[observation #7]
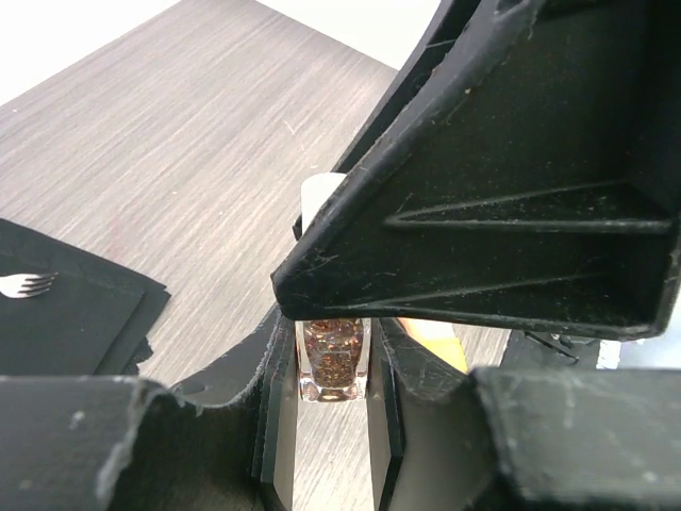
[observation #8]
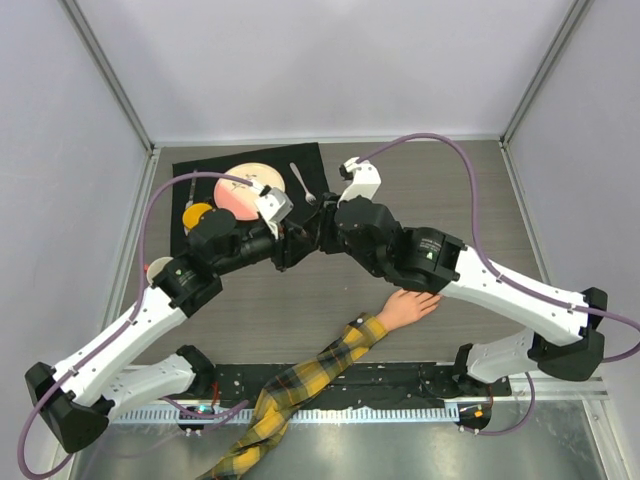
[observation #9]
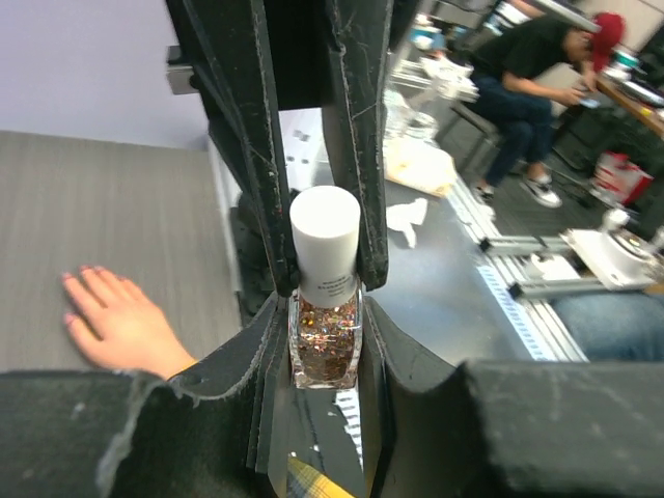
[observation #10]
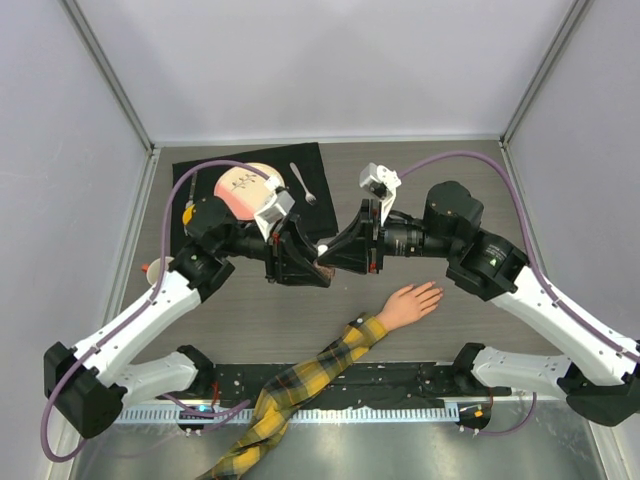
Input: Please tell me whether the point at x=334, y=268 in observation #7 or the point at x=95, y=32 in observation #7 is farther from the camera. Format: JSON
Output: {"result": "point at x=95, y=32 in observation #7"}
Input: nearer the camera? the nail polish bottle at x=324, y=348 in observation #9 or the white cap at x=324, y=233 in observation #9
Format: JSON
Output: {"result": "white cap"}
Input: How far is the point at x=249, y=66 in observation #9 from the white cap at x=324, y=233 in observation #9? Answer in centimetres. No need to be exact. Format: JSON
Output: {"result_cm": 4}
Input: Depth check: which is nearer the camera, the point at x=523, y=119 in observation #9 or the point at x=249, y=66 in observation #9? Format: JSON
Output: {"result": "point at x=249, y=66 in observation #9"}
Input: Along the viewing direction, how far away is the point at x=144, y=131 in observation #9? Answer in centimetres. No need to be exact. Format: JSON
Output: {"result_cm": 72}
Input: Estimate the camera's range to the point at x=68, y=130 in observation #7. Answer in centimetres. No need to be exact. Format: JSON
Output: {"result_cm": 53}
